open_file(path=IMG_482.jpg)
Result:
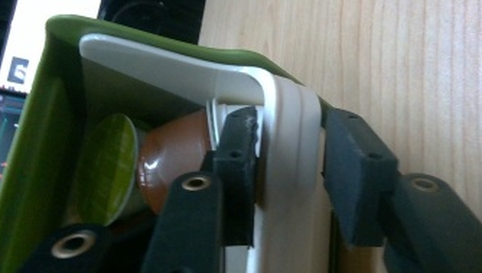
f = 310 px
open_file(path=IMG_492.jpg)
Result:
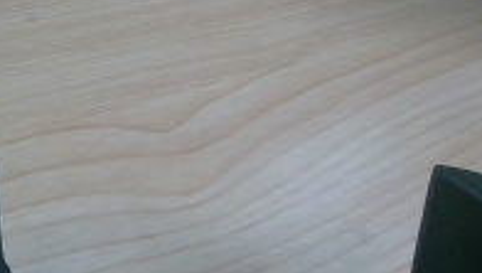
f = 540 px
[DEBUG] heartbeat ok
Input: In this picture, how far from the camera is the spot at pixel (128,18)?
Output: The camera is separated from the spot at pixel (128,18) by 0.205 m.
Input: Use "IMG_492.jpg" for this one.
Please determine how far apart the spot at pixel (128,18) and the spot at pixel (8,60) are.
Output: Going straight from the spot at pixel (128,18) to the spot at pixel (8,60) covers 0.049 m.
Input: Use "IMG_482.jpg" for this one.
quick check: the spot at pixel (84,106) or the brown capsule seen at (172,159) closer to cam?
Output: From the camera's viewpoint, the closer of the spot at pixel (84,106) and the brown capsule seen at (172,159) is the brown capsule seen at (172,159).
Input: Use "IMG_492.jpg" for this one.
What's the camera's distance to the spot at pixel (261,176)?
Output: The spot at pixel (261,176) lies at roughly 0.165 m from the camera.
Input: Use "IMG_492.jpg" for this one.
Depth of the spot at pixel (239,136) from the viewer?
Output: From where the picture was taken, the spot at pixel (239,136) is about 0.174 m away.
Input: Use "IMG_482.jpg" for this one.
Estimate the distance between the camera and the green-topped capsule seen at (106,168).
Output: The green-topped capsule seen at (106,168) sits 0.149 m from the camera.
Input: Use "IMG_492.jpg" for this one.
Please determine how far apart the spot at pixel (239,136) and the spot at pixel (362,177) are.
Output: The spot at pixel (239,136) and the spot at pixel (362,177) are 0.040 m apart.
